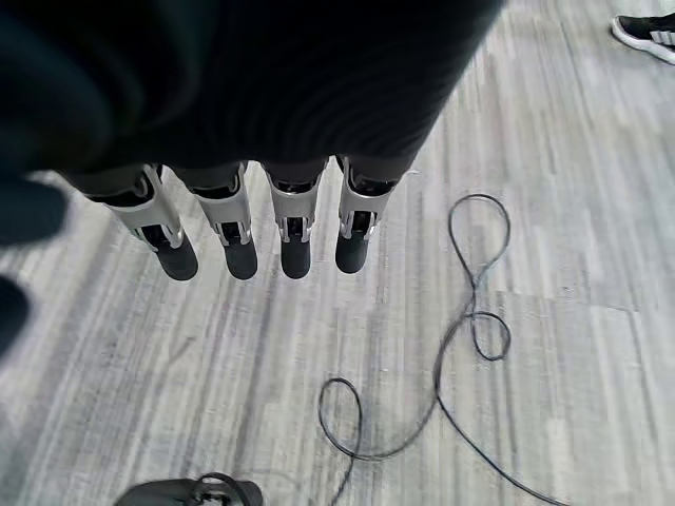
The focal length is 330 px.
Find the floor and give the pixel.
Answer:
[548, 158]

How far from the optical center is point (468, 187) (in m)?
0.67

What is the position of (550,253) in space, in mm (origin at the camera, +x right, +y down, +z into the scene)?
(431, -33, 618)

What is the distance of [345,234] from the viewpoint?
135 millimetres

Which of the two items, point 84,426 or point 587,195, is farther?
point 587,195

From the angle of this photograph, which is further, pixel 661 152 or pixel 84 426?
pixel 661 152

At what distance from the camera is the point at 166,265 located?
5.66 inches

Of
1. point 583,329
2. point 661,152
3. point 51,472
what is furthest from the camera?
point 661,152

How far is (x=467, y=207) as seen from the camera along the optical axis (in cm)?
64.6

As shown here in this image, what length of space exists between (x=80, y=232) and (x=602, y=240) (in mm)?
950

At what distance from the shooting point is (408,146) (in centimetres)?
6.9

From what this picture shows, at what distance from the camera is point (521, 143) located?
727mm

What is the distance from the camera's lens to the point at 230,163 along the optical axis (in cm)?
7.4

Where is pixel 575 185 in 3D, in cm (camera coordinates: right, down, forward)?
(54.0, -18.2, 69.6)

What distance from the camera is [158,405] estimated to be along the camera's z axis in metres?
0.46

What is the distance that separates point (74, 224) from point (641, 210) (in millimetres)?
1092

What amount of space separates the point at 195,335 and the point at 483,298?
18.79 inches

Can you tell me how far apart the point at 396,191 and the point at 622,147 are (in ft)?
1.90
